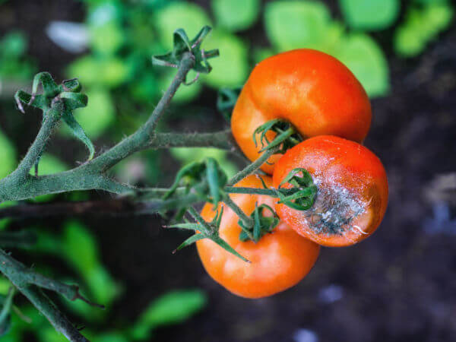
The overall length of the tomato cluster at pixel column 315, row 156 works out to 0.099 m.
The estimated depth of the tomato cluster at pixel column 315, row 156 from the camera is 0.237 m.
